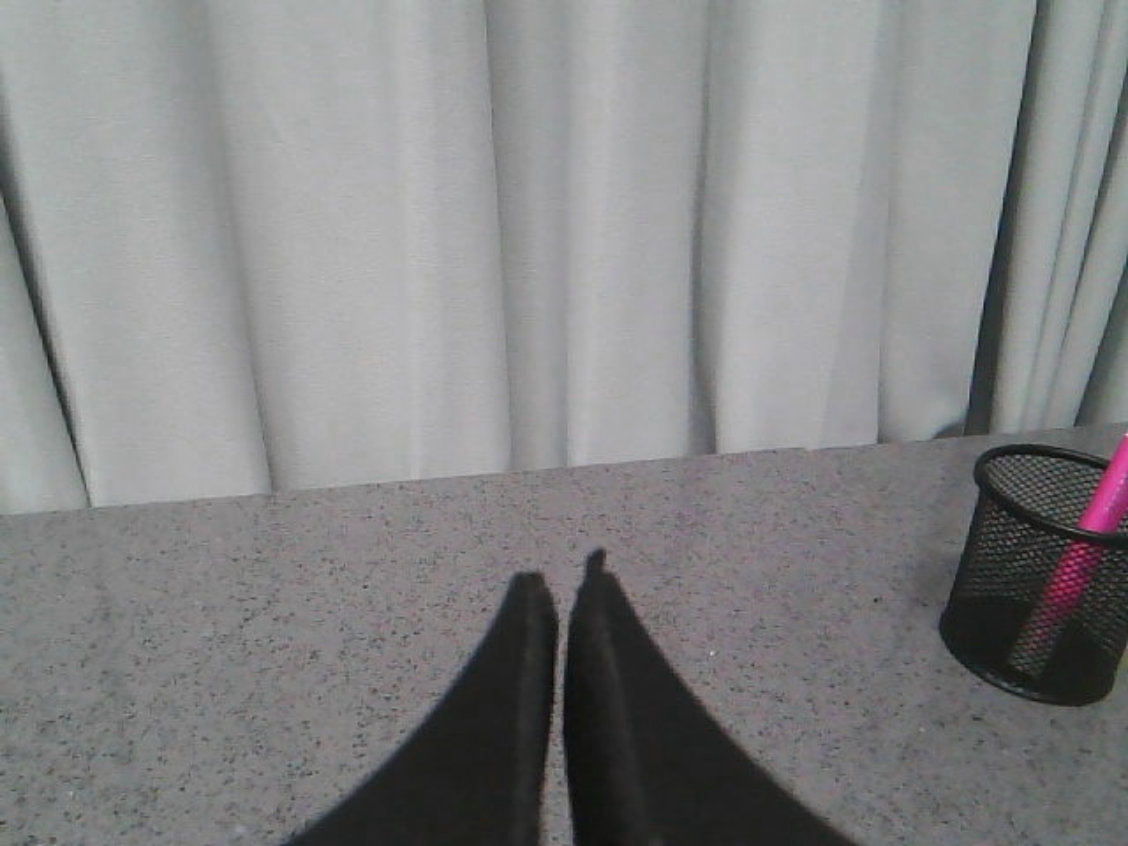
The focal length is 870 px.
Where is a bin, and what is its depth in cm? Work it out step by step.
Pixel: (996, 584)
Opposite edges: (1020, 695), (1074, 451)
Span in the image = sqrt((1074 - 1020)^2 + (695 - 451)^2) = 250 px
Physical span ≈ 12.3 cm
Depth = focal length * physical span / span in the image = 870 * 12.3 / 250 = 42.8 cm
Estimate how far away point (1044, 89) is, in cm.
60.1
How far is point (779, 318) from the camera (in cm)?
59.7
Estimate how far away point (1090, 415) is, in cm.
73.9
